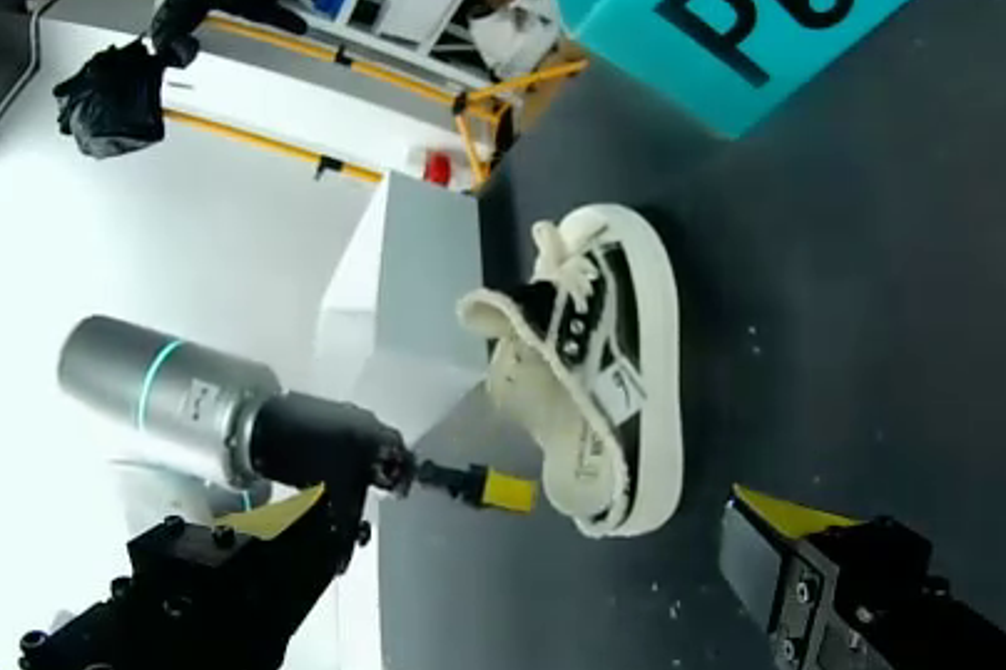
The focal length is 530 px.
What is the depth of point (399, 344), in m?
0.55
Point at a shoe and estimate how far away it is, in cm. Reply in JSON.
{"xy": [583, 369], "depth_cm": 33.9}
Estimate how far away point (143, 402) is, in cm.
28.4
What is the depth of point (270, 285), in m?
1.78
